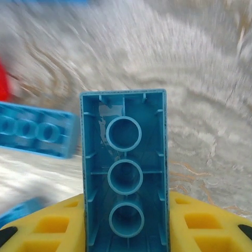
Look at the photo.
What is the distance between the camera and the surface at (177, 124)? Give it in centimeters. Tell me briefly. The estimated depth of the surface at (177, 124) from the camera is 15.4 centimeters.
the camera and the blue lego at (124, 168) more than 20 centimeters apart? No.
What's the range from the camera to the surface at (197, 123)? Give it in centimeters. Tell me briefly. The surface at (197, 123) is at a depth of 15.3 centimeters.
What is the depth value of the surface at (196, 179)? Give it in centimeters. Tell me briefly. From the viewpoint of this photo, the surface at (196, 179) is 14.7 centimeters away.
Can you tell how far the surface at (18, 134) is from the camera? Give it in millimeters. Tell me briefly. The surface at (18, 134) has a depth from the camera of 139 millimeters.
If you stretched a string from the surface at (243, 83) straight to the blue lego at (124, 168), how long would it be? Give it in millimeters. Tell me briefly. The distance separating the surface at (243, 83) and the blue lego at (124, 168) is roughly 124 millimeters.
